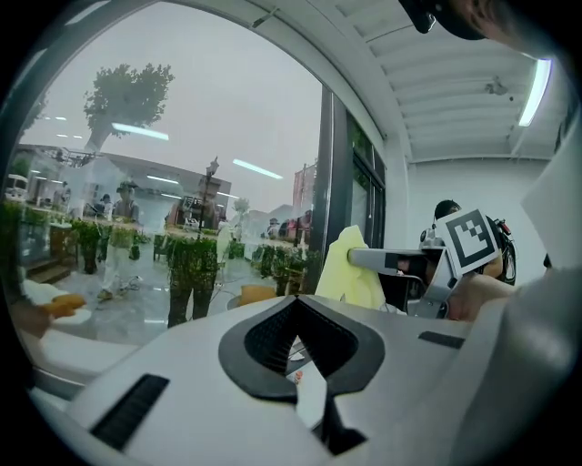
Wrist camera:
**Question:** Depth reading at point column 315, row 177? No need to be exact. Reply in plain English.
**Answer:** From the viewpoint of this photo, point column 315, row 177 is 87 centimetres away.

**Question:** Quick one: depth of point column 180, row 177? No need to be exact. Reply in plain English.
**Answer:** The camera is separated from point column 180, row 177 by 44 centimetres.

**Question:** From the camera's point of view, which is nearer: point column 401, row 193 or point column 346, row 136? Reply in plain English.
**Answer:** Between point column 346, row 136 and point column 401, row 193, the nearer to the camera turns out to be point column 346, row 136.

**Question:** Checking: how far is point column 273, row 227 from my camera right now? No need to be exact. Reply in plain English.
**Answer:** The z-distance from the camera to point column 273, row 227 is 69 centimetres.

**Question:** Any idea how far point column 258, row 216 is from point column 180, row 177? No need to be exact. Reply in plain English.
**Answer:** A string stretched from point column 258, row 216 to point column 180, row 177 would measure 38 centimetres.

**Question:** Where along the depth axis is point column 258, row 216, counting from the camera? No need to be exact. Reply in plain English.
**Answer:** In camera coordinates, point column 258, row 216 has a depth of 65 centimetres.

